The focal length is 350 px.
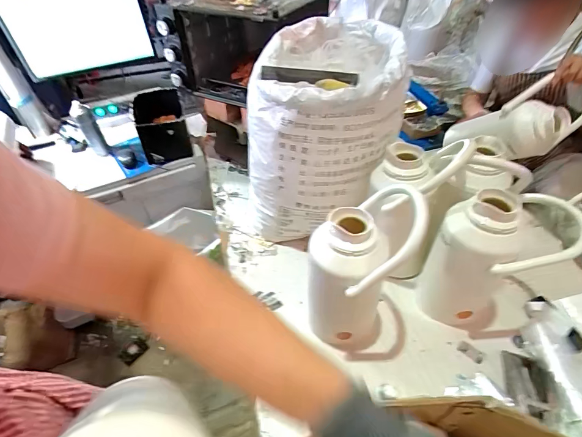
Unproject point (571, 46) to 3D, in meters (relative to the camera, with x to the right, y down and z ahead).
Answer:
(0.935, -0.574, 1.154)

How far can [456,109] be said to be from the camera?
5.686ft

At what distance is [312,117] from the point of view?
0.725 m

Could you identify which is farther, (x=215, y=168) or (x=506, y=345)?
(x=215, y=168)

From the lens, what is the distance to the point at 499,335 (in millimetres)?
832

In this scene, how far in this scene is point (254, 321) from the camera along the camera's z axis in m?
0.316

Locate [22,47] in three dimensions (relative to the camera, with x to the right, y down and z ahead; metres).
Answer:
(-0.987, -0.628, 1.270)

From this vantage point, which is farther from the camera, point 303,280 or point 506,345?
point 303,280

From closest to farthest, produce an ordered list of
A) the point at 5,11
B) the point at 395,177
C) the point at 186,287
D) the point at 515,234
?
the point at 186,287 < the point at 515,234 < the point at 395,177 < the point at 5,11

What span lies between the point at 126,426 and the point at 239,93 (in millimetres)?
1113

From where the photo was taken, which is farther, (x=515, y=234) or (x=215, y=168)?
(x=215, y=168)

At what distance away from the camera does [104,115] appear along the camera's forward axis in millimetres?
1530

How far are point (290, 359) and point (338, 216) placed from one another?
0.386 metres

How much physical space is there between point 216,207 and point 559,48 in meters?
1.297

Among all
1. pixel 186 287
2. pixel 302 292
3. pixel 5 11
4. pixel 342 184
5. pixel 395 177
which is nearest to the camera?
pixel 186 287

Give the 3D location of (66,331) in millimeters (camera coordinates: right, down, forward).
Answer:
(-1084, 546, 1672)

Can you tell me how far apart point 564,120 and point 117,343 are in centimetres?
192.5

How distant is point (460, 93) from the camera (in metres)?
1.692

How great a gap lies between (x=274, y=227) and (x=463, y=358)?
1.930ft

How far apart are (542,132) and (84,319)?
6.341 ft

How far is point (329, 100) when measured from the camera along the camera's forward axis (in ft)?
2.272

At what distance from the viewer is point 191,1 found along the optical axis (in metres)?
1.055

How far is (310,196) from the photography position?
0.900m
